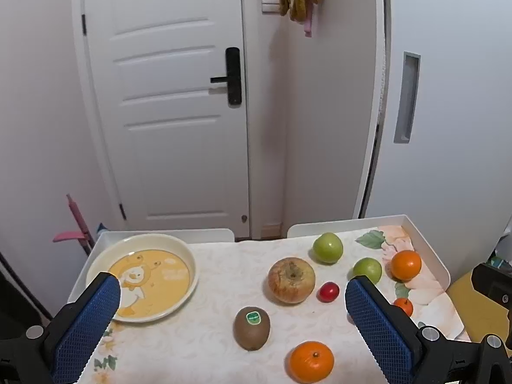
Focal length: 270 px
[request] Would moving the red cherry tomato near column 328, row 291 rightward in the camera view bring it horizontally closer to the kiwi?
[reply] no
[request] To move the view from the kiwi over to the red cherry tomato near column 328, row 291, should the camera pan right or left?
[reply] right
